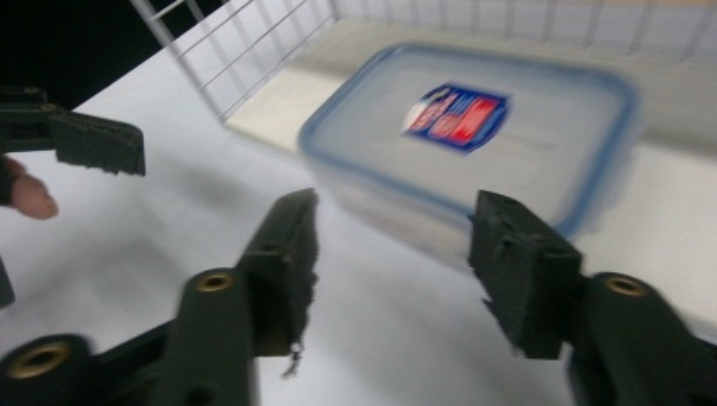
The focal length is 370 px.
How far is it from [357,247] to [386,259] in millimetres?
18

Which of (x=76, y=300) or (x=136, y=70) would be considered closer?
(x=76, y=300)

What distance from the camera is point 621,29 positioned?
241 mm

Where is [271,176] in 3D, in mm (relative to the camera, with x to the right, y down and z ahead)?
(-61, -18, 258)

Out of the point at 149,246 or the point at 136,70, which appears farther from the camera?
the point at 136,70

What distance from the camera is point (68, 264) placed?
0.251 meters

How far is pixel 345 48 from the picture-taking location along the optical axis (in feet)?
1.024

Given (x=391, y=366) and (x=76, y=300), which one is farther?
(x=76, y=300)

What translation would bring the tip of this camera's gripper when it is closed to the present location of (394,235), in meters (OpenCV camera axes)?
(0.011, 0.012, 0.090)

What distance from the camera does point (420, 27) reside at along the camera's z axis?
30.5 cm

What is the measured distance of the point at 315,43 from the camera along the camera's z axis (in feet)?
1.085

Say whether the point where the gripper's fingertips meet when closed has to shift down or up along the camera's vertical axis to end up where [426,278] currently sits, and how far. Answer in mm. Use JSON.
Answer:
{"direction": "down", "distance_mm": 31}

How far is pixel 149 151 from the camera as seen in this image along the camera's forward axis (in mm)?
313

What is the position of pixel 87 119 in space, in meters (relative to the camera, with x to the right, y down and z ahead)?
(-0.122, -0.037, 0.164)

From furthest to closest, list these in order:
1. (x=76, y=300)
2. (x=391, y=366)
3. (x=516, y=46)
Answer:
(x=516, y=46) → (x=76, y=300) → (x=391, y=366)

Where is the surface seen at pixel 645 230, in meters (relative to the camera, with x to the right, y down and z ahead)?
(0.124, 0.012, 0.158)

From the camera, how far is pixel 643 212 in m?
0.163

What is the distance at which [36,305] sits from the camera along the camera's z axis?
0.770ft

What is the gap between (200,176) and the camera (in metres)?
0.276

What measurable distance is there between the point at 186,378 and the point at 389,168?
17.2 centimetres

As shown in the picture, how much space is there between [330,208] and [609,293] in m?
0.172

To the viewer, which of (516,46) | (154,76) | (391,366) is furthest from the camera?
(154,76)

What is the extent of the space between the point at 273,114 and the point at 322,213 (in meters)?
0.100

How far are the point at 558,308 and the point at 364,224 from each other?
0.144 metres

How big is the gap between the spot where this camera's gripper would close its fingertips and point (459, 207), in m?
0.084

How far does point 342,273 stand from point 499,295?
0.388 ft

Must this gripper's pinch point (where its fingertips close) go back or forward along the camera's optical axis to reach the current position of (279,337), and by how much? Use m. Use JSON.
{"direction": "back", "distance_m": 0.035}
